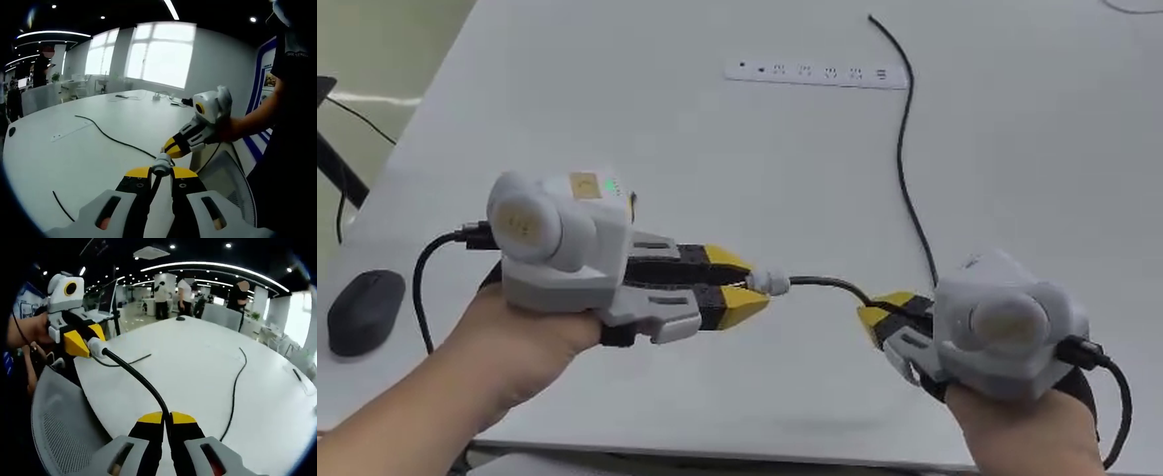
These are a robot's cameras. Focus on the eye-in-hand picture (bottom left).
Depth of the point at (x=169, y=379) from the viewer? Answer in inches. 13.6 in
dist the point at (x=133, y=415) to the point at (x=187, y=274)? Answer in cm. 625.4 cm
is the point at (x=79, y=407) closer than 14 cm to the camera no
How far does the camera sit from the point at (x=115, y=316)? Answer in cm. 66.7 cm
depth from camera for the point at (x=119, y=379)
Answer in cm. 34.1 cm
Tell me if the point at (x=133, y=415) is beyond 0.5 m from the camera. no
